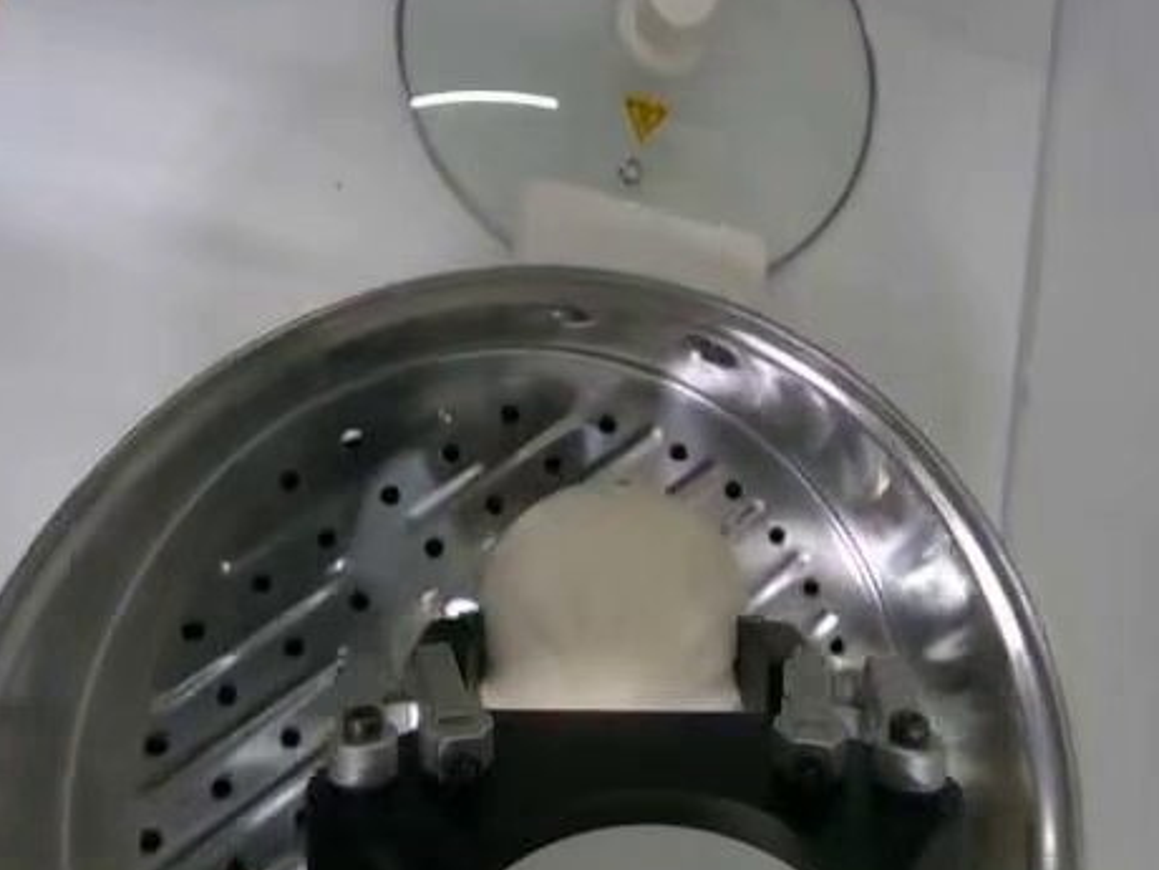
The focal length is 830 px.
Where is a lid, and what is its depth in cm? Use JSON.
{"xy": [636, 71], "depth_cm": 48.6}
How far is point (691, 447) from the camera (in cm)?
29.9
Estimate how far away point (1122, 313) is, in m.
0.53
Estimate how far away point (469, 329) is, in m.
0.25
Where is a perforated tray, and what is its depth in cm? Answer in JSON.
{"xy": [296, 651], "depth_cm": 26.6}
